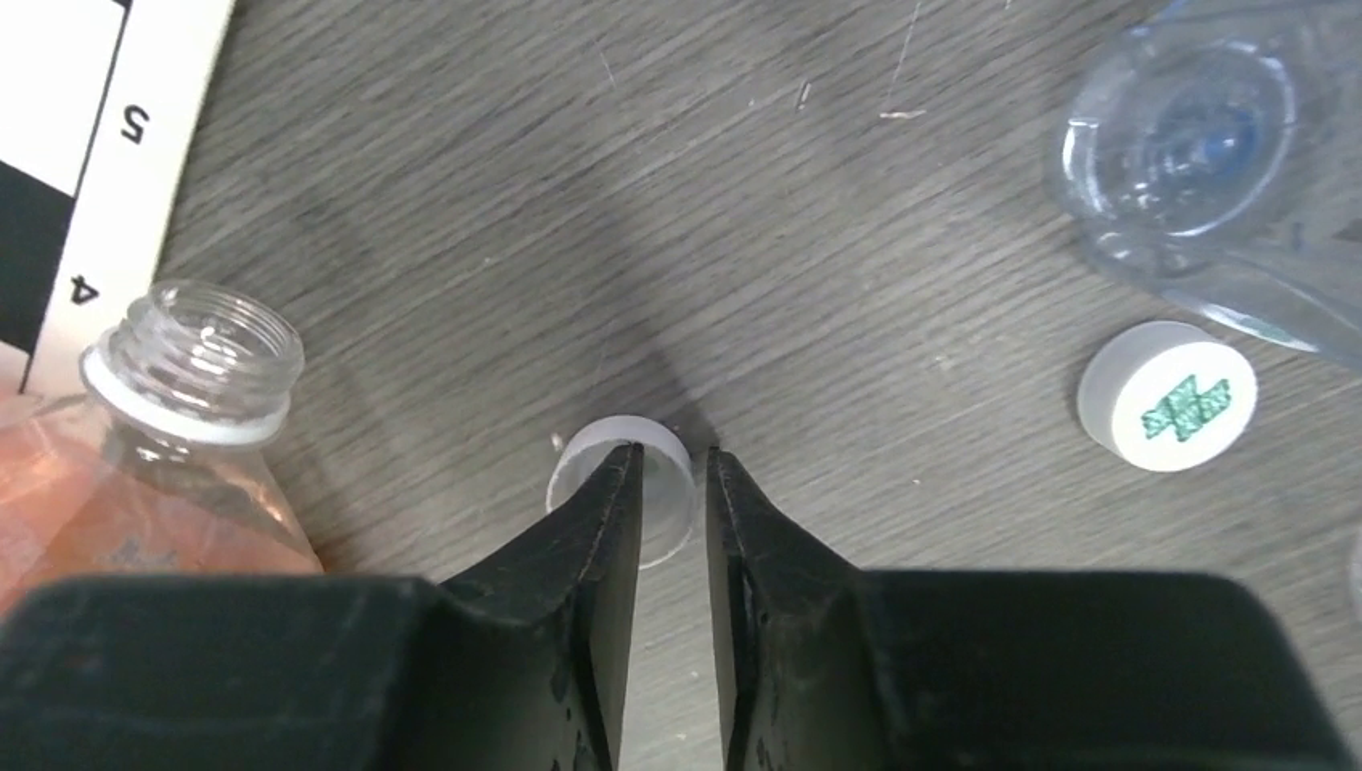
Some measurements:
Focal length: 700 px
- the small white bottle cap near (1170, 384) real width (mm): 32
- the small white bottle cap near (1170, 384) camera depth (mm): 137
